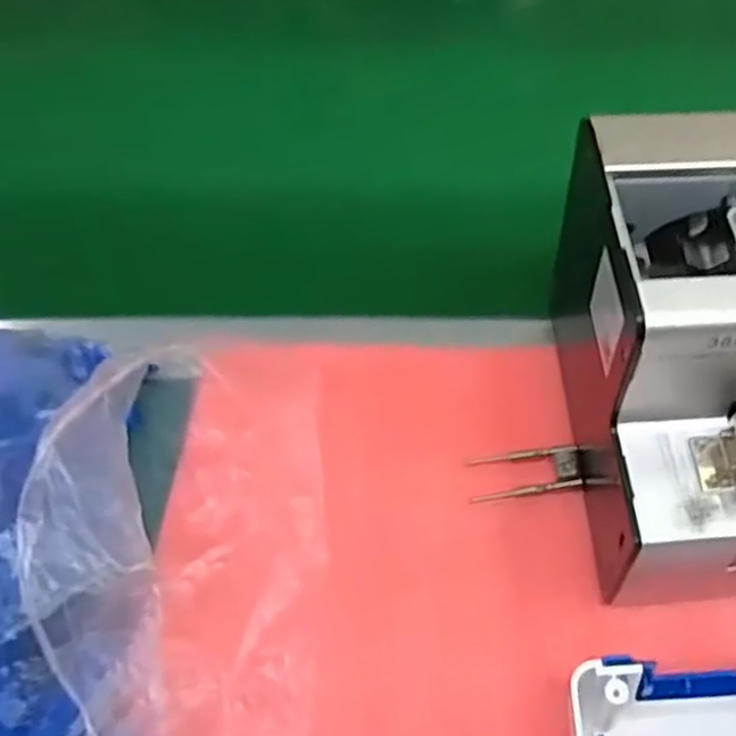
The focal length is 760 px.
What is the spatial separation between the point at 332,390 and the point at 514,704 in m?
0.17

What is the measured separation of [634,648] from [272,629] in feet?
0.54

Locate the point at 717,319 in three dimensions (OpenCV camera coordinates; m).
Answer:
(0.128, -0.018, 0.259)

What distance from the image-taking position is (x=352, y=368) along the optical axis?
397 millimetres

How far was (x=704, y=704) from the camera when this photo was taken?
30.1 centimetres

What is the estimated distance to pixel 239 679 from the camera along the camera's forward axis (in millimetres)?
342

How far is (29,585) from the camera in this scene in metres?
0.31

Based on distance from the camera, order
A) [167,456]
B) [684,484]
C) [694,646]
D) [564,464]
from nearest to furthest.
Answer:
[684,484]
[694,646]
[564,464]
[167,456]

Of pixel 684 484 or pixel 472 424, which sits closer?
pixel 684 484

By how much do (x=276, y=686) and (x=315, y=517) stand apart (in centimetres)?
7.8

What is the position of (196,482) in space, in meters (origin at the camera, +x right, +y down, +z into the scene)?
(-0.083, 0.058, 0.399)

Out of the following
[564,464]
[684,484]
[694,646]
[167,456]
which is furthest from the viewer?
[167,456]

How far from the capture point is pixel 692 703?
0.30m

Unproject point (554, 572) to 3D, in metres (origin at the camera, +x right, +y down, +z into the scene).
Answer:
(0.091, 0.099, 0.355)

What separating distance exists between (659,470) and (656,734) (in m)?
0.11

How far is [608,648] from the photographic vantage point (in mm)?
331

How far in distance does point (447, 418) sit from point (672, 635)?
15.3 cm

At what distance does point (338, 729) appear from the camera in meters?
0.32

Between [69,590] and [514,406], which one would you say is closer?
[69,590]

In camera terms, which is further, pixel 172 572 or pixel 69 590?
pixel 172 572

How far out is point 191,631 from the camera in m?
0.36

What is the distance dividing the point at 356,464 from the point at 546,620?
4.71 inches

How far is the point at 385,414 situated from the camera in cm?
39.4
